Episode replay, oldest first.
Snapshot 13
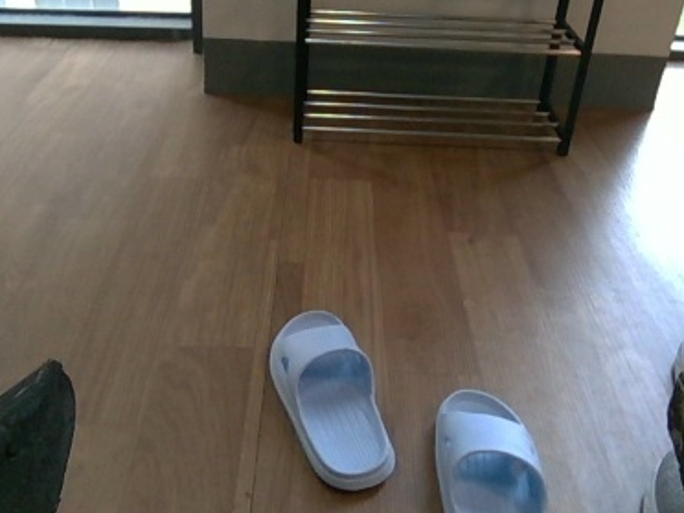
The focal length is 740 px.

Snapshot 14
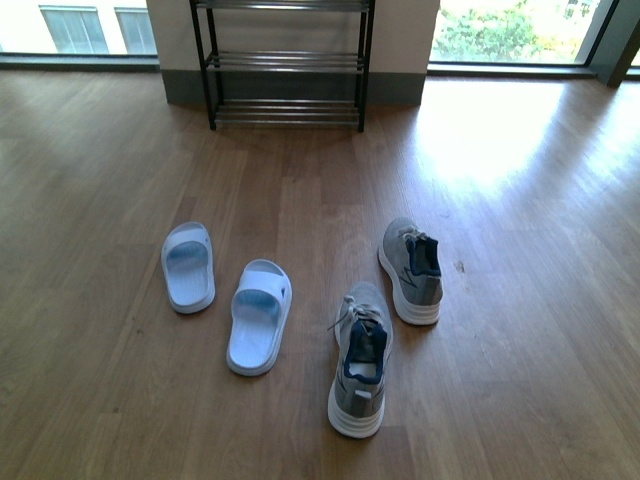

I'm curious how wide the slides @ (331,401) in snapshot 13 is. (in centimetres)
Approx. 10.0 cm
